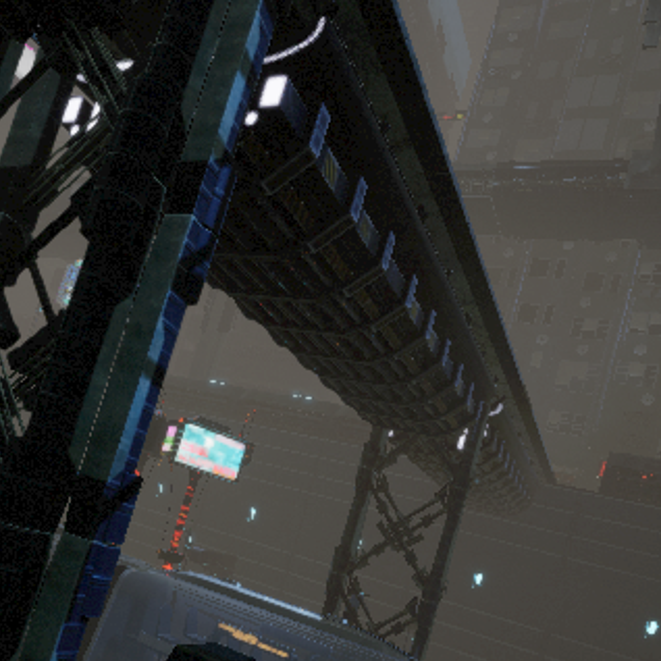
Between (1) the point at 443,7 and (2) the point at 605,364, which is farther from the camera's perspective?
(1) the point at 443,7

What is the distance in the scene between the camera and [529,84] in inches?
2022

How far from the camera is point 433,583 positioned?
16.3 meters

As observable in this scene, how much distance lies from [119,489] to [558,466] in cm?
3821

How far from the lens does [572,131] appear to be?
1853 inches

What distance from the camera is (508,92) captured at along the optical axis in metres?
50.0

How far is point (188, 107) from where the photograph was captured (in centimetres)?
597

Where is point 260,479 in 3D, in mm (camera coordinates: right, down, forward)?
(-3695, 7883, 34108)

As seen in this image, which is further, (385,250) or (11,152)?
(385,250)

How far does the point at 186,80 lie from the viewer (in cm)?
593

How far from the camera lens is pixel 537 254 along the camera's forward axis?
44359 mm

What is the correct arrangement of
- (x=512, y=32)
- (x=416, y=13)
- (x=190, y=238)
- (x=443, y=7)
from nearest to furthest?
(x=190, y=238) → (x=512, y=32) → (x=416, y=13) → (x=443, y=7)

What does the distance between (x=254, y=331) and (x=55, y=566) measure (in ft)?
151

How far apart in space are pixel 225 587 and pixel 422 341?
7329mm

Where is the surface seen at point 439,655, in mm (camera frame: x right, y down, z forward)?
(4772, 14100, 27418)

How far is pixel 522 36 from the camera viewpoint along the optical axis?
2016 inches

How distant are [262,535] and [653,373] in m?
23.3

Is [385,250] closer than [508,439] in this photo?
Yes

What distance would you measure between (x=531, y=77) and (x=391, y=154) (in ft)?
150

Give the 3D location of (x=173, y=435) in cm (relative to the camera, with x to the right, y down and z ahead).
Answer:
(-518, 347, 2120)

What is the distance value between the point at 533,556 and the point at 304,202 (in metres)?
24.0

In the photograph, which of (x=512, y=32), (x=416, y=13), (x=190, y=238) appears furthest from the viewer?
(x=416, y=13)

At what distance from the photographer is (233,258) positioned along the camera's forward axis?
9545 mm
